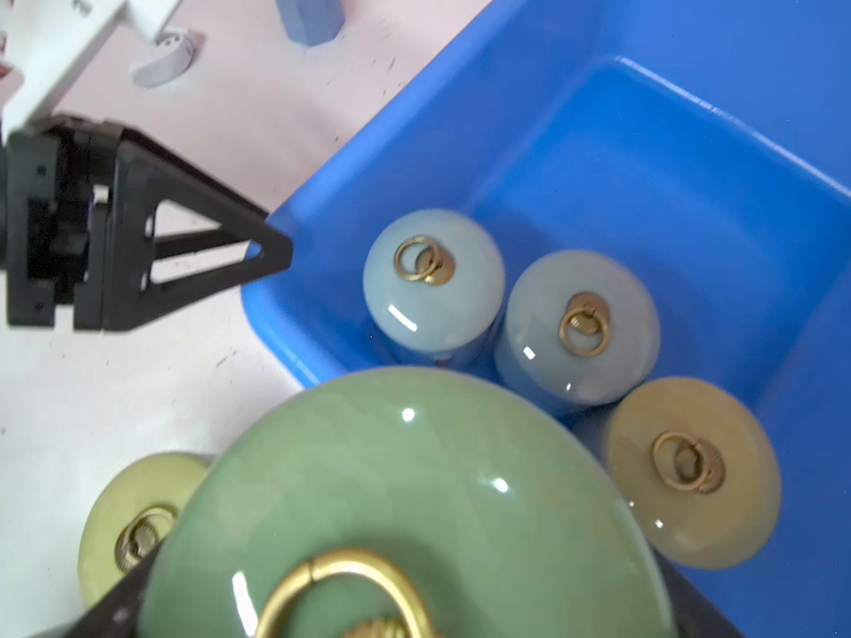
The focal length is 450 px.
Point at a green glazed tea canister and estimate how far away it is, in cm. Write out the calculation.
Pixel: (404, 543)
Opposite edges: (171, 533), (640, 533)
Span in pixels = 640 - 171 = 469 px
Physical span ≈ 6.6 cm
Distance = focal length × physical span / span in pixels = 450 × 6.6 / 469 = 6.3 cm
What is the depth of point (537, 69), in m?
0.340
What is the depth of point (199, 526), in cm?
6.3
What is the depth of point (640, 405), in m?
0.221
